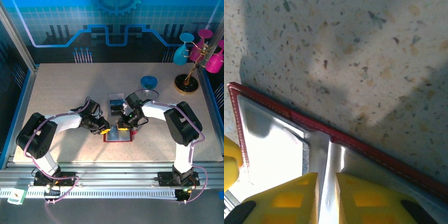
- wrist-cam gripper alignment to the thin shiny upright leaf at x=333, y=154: 0.003 m to the right, 0.017 m up
